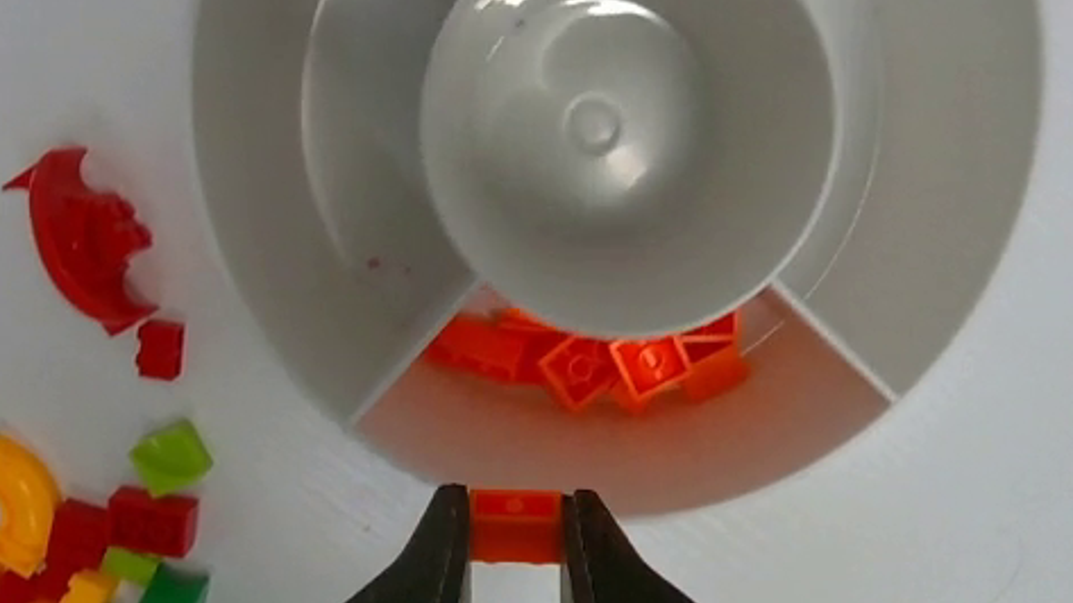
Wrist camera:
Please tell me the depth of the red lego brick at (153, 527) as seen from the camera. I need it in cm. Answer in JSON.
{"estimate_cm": 26.4}

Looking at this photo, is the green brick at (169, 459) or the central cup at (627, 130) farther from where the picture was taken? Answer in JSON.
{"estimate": "green brick"}

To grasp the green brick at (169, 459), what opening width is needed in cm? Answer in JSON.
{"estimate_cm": 2.0}

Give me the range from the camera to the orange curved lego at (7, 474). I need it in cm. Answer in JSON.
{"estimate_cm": 26.3}

